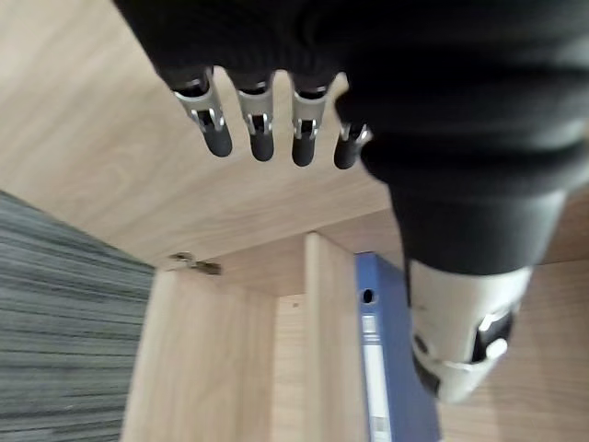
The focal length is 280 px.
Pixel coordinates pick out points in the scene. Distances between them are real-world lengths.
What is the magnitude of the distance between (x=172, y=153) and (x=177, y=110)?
0.187ft

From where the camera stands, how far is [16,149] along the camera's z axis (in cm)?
33.7

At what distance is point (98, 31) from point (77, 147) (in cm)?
16.1

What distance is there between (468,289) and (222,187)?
0.281 m

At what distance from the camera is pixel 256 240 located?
40.5cm

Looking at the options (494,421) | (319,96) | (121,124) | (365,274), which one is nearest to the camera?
(319,96)

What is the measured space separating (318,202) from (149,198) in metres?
0.228

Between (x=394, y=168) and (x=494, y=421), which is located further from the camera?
(x=494, y=421)

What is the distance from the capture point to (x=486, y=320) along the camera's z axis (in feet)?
0.303

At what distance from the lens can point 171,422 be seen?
1.701 ft

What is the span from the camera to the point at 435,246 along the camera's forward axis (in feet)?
0.240

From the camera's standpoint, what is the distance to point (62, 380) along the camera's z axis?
0.463 metres

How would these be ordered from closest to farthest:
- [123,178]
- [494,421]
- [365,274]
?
[123,178] < [365,274] < [494,421]

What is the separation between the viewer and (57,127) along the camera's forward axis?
0.951ft

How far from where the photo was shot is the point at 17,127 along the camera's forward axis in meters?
0.304

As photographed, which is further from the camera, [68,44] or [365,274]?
[365,274]

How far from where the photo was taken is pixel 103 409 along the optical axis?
49.5 centimetres

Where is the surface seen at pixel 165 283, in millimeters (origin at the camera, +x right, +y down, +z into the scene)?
(-287, 114, 587)

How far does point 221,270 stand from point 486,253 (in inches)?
21.77

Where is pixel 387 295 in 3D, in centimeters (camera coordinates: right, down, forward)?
(13.3, 10.2, 42.8)

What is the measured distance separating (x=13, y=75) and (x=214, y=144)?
256 millimetres

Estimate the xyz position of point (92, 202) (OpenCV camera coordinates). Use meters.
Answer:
(-0.304, -0.039, 0.406)
